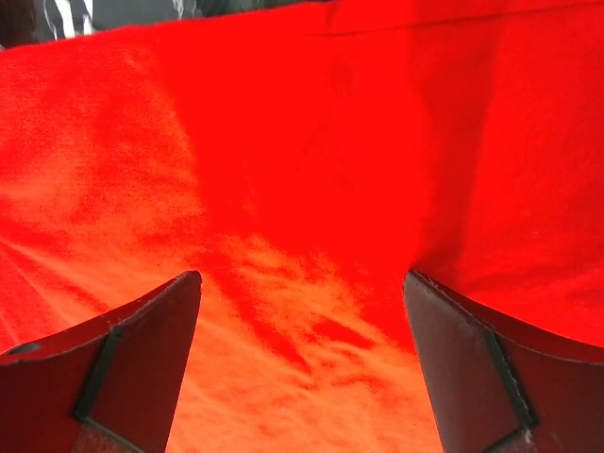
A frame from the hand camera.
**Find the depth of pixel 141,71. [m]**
0.142 m.

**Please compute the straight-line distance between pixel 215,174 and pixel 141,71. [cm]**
4.8 cm.

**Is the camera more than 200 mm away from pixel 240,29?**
Nope.

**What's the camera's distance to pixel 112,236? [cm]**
19.3 cm.

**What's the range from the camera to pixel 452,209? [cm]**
13.0 cm.

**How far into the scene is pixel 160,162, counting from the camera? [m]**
0.161 m.

